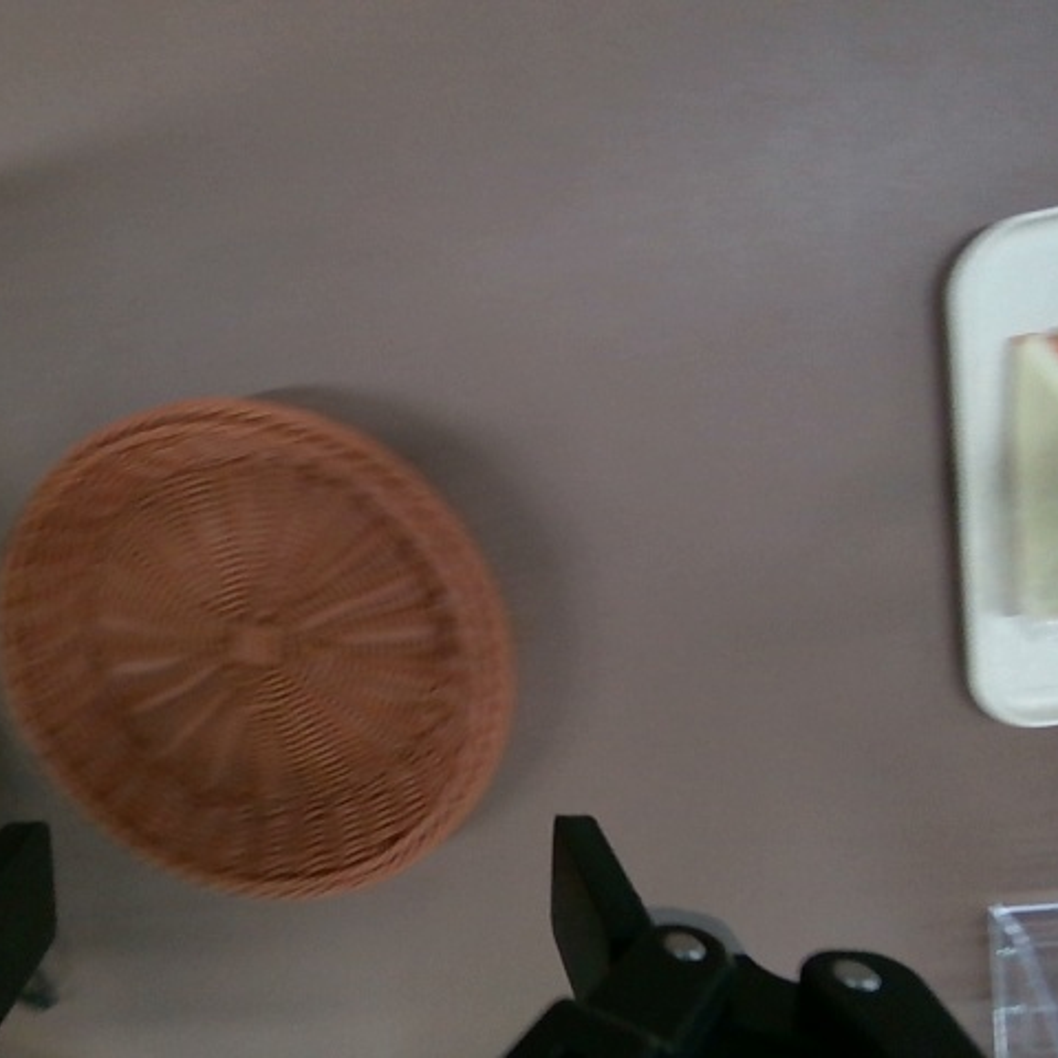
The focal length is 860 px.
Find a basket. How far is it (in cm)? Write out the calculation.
Location: (252, 638)
Edges: (65, 456), (445, 837)
Apparent size = sqrt((445 - 65)**2 + (837 - 456)**2) = 538 px
Physical size ~ 28.9 cm
Distance = focal length * physical size / apparent size = 860 * 28.9 / 538 = 46.2 cm
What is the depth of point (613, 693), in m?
0.498
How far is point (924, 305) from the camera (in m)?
0.420
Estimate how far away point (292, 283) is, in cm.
46.0
